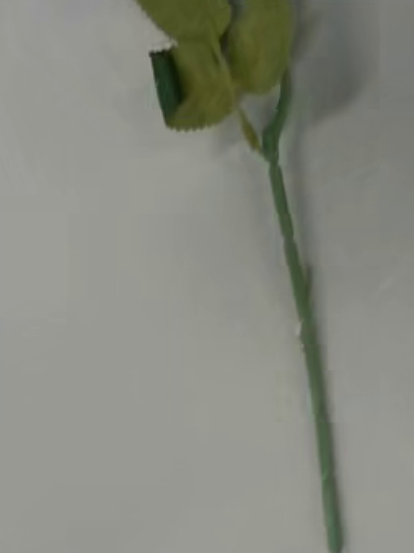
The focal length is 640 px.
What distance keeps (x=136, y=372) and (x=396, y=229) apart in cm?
13.2

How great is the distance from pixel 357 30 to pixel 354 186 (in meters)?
0.058

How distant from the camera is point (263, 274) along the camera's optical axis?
26.2 centimetres

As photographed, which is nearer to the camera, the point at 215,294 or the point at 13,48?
the point at 215,294

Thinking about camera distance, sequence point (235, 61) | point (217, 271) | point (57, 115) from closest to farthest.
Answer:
point (235, 61) → point (217, 271) → point (57, 115)

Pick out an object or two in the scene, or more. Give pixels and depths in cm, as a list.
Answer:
- rose stem (303,320): 25.3 cm

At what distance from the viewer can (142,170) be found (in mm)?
285

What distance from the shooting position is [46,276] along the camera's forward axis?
311mm

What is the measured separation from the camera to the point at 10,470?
328mm

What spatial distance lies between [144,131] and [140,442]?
0.458 feet

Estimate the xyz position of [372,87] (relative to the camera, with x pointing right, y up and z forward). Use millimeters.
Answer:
(62, 71, 240)

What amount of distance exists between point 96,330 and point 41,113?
4.12 inches

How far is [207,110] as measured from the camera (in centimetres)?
25.2

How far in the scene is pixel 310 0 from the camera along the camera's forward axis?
249 millimetres

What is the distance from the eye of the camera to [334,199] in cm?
24.8

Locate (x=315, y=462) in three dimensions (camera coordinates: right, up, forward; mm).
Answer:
(44, -76, 256)

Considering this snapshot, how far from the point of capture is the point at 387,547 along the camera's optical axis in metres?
0.244

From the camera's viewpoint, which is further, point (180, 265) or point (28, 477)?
point (28, 477)
